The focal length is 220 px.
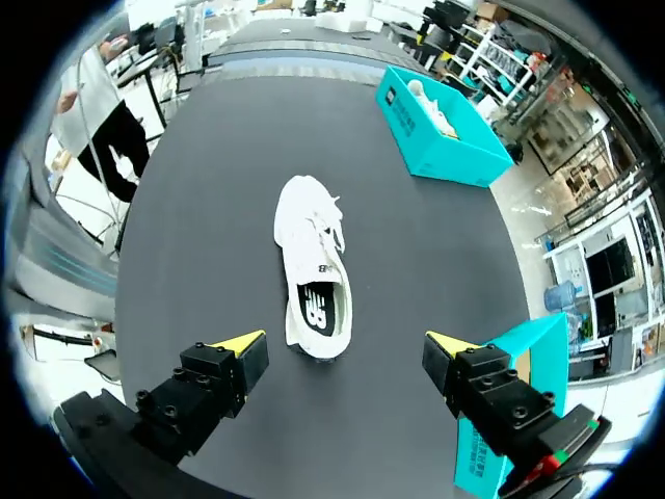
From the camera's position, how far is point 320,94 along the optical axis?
0.54 metres

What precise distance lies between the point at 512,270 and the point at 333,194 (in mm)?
521

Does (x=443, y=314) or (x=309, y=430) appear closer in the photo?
(x=309, y=430)

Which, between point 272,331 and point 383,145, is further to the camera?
point 383,145

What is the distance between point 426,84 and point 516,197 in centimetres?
239.6

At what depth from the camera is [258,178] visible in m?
0.39

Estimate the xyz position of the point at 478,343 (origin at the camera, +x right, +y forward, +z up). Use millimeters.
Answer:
(283, 380, -187)

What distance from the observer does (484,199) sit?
1.787 feet

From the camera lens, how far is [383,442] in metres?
0.27

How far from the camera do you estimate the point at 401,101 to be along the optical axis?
0.46 m

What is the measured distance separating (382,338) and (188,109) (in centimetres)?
79.6

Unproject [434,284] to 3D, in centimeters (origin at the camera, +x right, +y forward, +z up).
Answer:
(17.2, 40.0, -5.5)

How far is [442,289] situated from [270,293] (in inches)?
12.46

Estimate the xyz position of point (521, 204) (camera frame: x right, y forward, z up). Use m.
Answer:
(2.178, 2.030, 0.649)

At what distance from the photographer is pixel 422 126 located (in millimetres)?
408

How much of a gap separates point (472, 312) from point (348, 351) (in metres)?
0.28

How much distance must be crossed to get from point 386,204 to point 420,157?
0.479ft

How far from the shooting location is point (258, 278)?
326 millimetres

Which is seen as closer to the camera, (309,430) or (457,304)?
(309,430)

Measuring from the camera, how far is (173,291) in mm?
277

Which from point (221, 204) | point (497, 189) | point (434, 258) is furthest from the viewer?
point (497, 189)

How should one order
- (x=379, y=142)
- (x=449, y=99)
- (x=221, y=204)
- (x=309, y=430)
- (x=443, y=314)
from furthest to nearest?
(x=449, y=99) → (x=379, y=142) → (x=443, y=314) → (x=221, y=204) → (x=309, y=430)

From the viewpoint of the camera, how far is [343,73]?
646 millimetres
